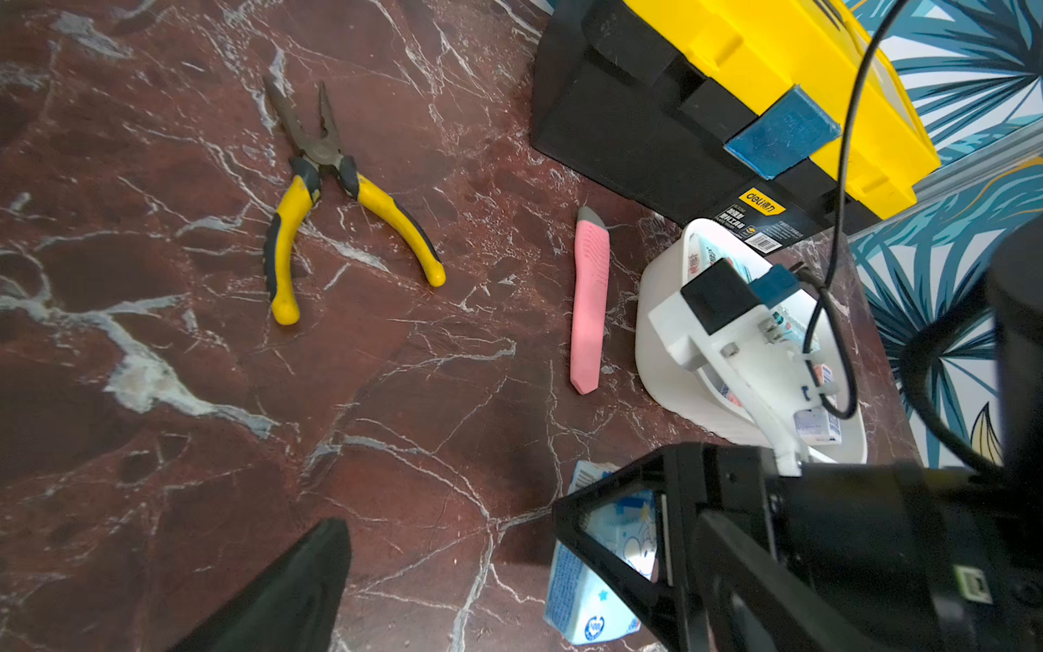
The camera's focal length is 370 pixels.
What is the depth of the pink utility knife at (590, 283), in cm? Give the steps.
Real size ≈ 15.4 cm
Opposite edges: (586, 393), (593, 211)
Apparent size = sqrt((593 - 586)^2 + (393 - 211)^2) = 182 px
Distance = focal length * real size / apparent size = 370 * 15.4 / 182 = 31.3 cm
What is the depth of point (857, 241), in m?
0.748
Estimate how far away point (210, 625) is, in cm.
6.1
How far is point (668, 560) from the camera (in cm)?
13.5
